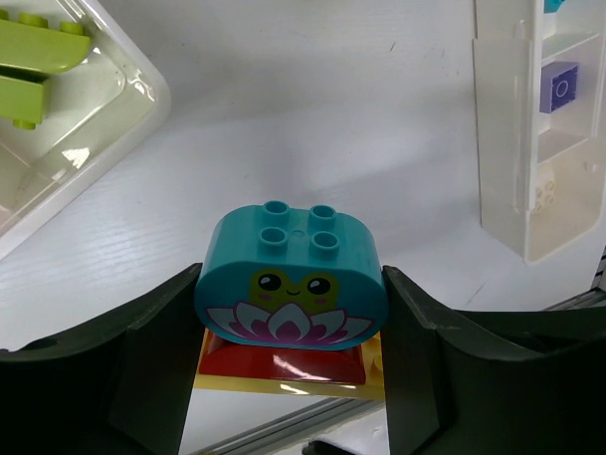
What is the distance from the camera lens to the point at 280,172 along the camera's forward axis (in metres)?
0.288

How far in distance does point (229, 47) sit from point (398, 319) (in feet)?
0.668

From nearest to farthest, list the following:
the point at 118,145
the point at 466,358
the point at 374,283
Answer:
the point at 466,358, the point at 374,283, the point at 118,145

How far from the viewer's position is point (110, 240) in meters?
0.260

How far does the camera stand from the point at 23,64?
0.568ft

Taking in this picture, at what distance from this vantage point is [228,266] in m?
0.115

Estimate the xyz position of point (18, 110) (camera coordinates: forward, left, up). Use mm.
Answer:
(181, 133, 55)

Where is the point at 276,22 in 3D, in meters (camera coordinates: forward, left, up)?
(0.245, 0.017, 0.128)

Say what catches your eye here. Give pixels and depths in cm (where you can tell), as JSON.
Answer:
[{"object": "tabletop", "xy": [312, 118], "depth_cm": 28.1}, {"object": "narrow tray", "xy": [502, 187], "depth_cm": 34.4}, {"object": "red brick", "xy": [284, 361], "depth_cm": 14.4}, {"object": "wide tray", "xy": [134, 99]}]

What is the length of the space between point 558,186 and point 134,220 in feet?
1.313

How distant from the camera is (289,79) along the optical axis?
0.861ft

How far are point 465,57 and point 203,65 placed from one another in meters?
0.205

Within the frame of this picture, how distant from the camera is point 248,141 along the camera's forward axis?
0.883 ft

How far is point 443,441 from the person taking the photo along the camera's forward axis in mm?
73

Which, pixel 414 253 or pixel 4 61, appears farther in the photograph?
pixel 414 253

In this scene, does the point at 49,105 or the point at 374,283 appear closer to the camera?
the point at 374,283

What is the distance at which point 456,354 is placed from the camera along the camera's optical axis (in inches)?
2.59

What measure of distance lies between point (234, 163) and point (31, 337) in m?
0.184
